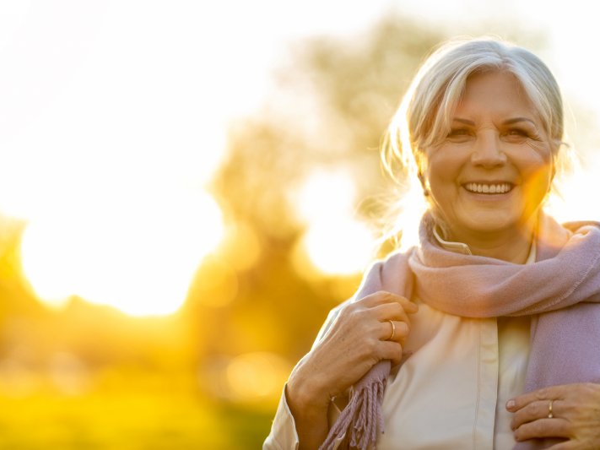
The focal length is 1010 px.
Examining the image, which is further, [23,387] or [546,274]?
[23,387]

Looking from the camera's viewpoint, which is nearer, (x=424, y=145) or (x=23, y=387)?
(x=424, y=145)

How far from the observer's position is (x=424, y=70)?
3662 mm

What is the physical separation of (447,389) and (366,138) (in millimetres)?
15448

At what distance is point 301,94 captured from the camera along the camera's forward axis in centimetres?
2014

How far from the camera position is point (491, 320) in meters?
3.46

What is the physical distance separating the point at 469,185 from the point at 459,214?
116 millimetres

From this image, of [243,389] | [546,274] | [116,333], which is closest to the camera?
[546,274]

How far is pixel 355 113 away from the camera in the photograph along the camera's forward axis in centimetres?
1904

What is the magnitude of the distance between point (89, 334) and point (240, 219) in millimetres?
41357

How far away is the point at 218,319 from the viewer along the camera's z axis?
3387cm

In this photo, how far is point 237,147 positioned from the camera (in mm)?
23234

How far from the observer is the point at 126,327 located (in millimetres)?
61448

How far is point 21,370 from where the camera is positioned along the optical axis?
52642 millimetres

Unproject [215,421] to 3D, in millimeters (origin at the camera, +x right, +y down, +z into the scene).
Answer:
(-1630, 3798, 19517)

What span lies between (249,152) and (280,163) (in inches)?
46.4

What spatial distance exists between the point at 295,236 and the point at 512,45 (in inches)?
798

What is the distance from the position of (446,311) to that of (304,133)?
56.8 ft

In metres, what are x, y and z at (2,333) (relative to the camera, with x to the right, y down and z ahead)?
(-16.49, 6.04, 56.19)

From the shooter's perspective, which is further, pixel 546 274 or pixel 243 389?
pixel 243 389

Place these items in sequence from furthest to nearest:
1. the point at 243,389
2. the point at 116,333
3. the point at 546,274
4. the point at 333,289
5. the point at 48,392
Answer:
the point at 116,333, the point at 243,389, the point at 48,392, the point at 333,289, the point at 546,274

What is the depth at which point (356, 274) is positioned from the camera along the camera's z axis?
1576cm

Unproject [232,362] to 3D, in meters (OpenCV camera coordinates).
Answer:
(-3.76, 7.66, 56.26)
